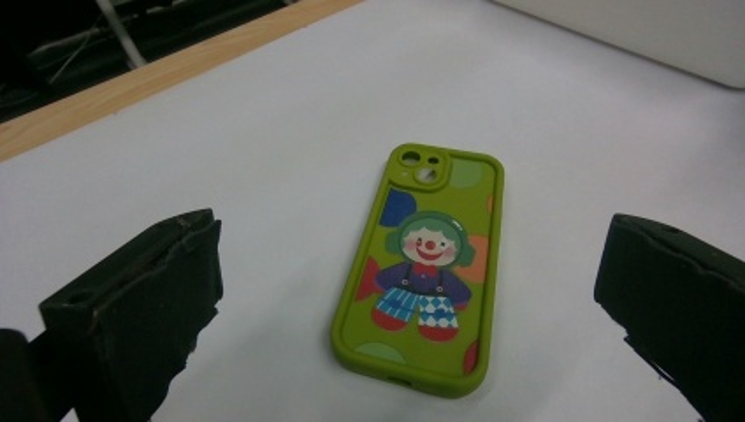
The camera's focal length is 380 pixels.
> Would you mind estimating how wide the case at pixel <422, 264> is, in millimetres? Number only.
74
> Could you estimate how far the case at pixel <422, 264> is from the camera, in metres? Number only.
0.205
